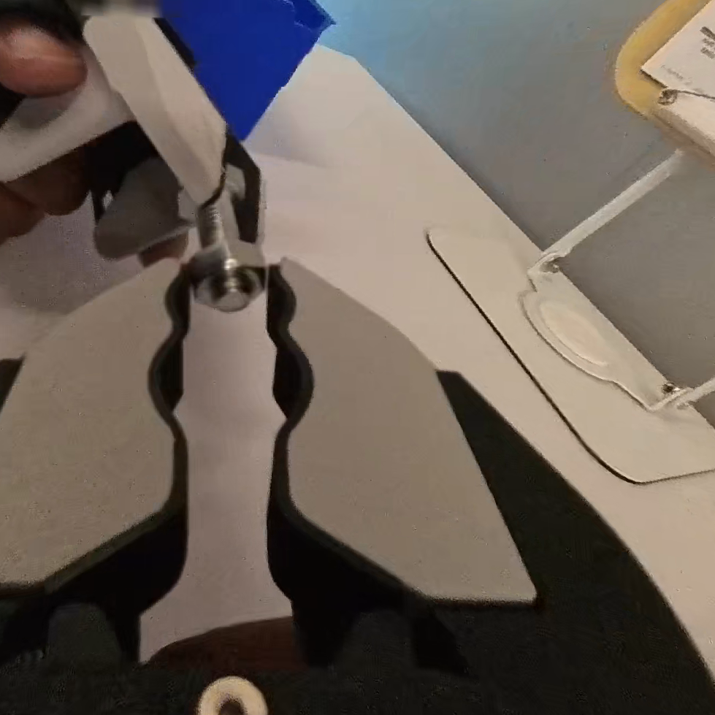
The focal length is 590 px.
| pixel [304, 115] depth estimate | 51.5 cm |
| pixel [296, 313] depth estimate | 10.4 cm |
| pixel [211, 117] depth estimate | 13.2 cm |
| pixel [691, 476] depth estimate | 44.9 cm |
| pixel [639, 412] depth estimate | 46.7 cm |
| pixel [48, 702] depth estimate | 4.7 cm |
